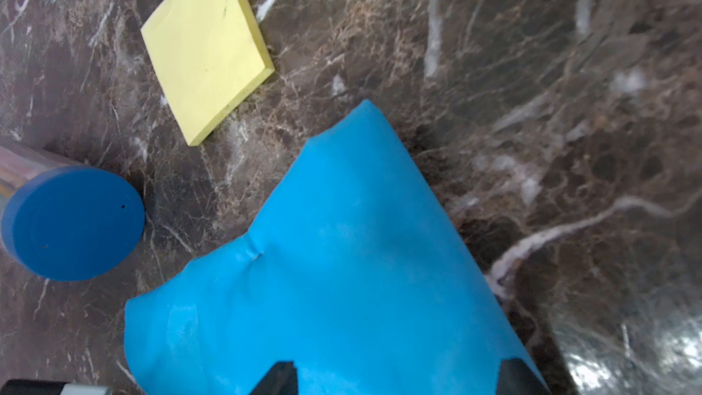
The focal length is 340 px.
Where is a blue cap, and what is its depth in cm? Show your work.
Location: (71, 227)
Edges: (72, 166), (72, 280)
Apparent size = 280 - 166 = 114 px
Physical size ≈ 6.8 cm
Distance = focal length * physical size / apparent size = 340 * 6.8 / 114 = 20.3 cm
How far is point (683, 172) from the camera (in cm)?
10.2
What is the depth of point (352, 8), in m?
0.15
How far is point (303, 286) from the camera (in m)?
0.15
